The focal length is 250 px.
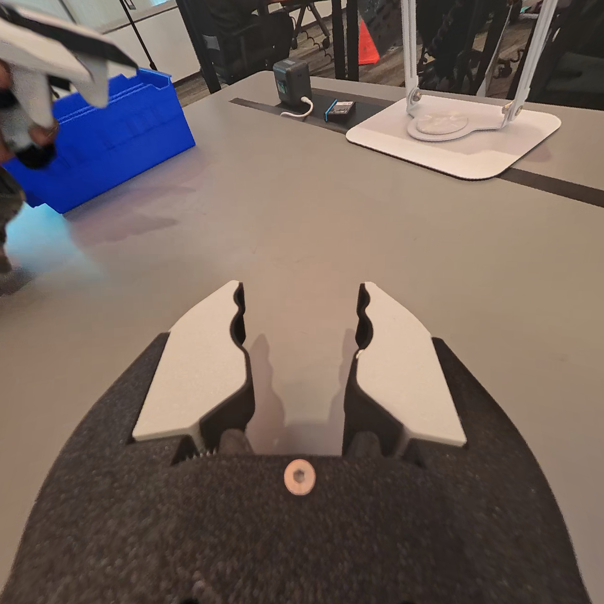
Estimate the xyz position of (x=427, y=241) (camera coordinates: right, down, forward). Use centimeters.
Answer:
(11.9, -5.7, 24.0)

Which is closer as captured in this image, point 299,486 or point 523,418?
point 299,486

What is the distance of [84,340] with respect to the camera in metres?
0.25

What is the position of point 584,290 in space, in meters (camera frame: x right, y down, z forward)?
(0.205, -0.008, 0.184)

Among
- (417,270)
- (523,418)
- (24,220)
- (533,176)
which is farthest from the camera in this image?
(24,220)

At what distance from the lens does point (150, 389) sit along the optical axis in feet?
0.23

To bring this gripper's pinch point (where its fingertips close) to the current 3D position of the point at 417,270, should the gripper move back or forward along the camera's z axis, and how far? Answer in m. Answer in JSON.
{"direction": "forward", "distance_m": 0.080}

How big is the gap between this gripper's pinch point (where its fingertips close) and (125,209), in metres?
0.40

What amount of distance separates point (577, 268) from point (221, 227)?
0.34 metres

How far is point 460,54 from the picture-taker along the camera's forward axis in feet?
5.53

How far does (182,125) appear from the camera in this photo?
44.9 cm

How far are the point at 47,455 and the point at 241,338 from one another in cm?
20.9

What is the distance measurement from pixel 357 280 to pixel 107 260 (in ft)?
1.03

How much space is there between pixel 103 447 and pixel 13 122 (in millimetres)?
334

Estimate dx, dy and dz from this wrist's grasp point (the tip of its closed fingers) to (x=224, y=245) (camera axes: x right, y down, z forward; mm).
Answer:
(-91, -57, 153)

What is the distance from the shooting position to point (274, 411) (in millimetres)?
178

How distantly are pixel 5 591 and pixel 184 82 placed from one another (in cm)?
557.9

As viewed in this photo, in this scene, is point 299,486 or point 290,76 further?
point 290,76

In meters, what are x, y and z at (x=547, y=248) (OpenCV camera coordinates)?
(0.204, -0.044, 0.210)

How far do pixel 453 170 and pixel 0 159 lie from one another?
46.2 cm

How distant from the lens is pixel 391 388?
0.234 ft

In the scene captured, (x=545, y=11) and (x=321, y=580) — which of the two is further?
(x=545, y=11)

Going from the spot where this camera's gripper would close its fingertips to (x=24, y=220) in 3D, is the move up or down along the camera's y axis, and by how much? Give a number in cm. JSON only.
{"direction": "up", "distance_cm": 13.2}

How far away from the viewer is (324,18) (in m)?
4.40

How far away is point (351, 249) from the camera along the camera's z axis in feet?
0.83

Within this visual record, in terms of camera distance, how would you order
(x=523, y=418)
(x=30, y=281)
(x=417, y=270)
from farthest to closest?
1. (x=30, y=281)
2. (x=417, y=270)
3. (x=523, y=418)

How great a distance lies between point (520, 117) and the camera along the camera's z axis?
0.32m
